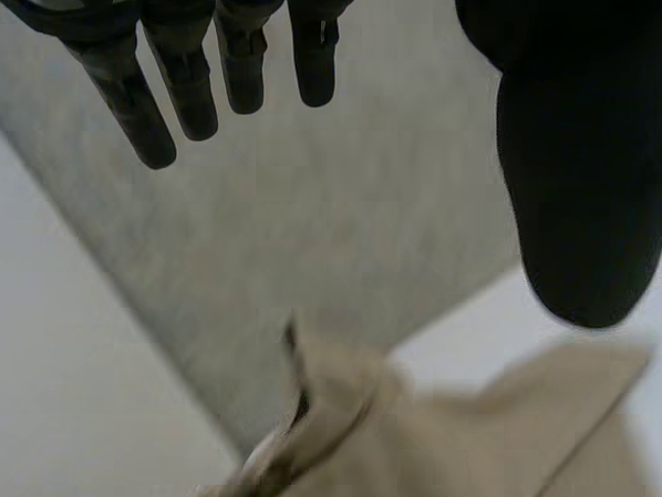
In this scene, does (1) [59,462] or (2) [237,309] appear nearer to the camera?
(1) [59,462]

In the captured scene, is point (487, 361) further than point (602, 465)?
Yes

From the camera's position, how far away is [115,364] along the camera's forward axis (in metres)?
0.46

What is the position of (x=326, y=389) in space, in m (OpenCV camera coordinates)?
(-0.004, 0.105, 0.322)

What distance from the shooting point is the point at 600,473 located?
239 millimetres

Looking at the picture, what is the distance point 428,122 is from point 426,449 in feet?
1.31

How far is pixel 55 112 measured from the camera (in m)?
0.50

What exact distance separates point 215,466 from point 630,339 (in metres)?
0.44

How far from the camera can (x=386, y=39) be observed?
54.0 centimetres

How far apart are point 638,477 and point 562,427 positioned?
0.151 ft

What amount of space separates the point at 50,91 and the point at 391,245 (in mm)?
442

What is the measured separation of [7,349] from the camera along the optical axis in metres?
0.36

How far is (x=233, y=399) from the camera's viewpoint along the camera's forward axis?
1.809 feet

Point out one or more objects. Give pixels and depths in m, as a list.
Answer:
- tan garment (437,453): 0.289 m

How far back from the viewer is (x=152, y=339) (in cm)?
53.3

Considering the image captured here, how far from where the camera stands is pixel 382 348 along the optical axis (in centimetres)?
56.9

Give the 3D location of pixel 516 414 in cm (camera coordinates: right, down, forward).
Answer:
(12.7, 11.4, 29.4)

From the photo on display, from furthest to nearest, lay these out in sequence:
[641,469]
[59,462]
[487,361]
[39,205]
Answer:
[39,205] > [487,361] > [59,462] > [641,469]
